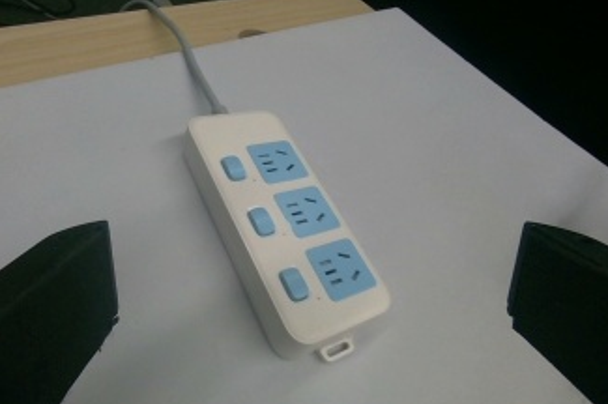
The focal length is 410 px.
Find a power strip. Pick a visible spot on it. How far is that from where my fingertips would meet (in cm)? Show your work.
Where the fingertips would meet: at (309, 234), depth ≈ 11.4 cm
Power strip: at (315, 287), depth ≈ 22.4 cm
Ahead = object depth − fingertip depth = 22.4 − 11.4 = 11.0 cm
Right of the fingertips ≈ 1.2 cm
Down from the fingertips ≈ 3.6 cm
Total distance = √(ahead² + right² + down²) = √(11.0² + 1.2² + 3.6²) = 11.6 cm
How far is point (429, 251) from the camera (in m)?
0.307
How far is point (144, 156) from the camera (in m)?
0.278
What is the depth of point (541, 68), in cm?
59.2
